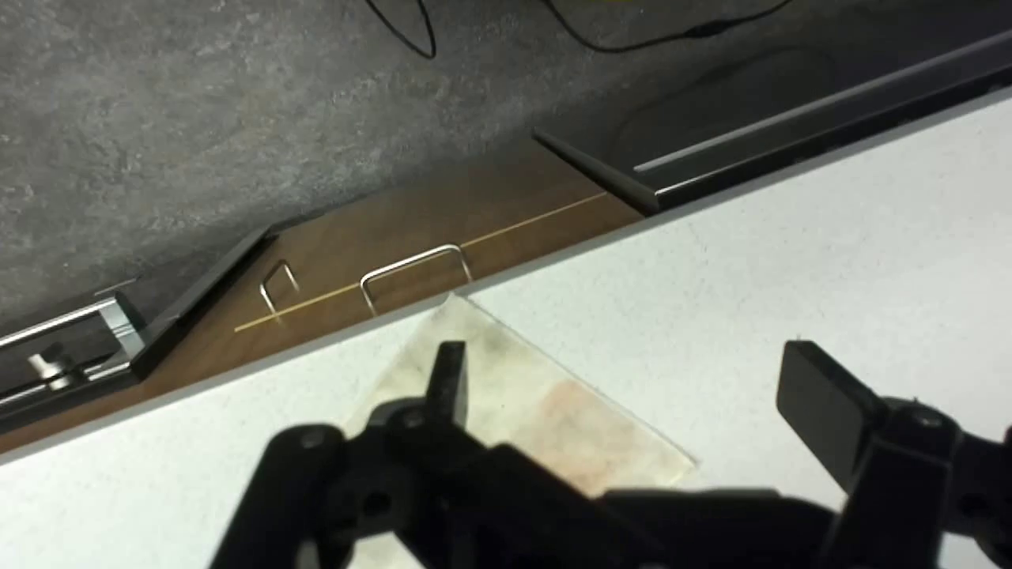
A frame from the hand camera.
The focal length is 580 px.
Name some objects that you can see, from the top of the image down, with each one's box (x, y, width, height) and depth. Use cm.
1. black cable: [542, 0, 251, 54], 123.8 cm
2. brown wooden cabinet: [0, 141, 640, 310], 72.7 cm
3. stained beige cloth: [345, 295, 348, 274], 50.1 cm

